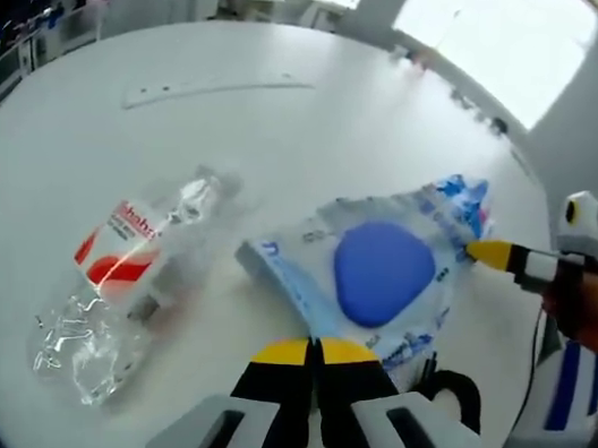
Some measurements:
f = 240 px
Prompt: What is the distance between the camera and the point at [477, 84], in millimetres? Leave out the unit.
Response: 1411

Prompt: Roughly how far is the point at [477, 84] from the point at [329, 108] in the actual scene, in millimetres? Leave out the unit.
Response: 2160

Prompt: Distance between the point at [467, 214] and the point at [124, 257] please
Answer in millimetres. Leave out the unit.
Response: 308

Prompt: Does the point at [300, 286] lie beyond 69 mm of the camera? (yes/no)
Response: yes

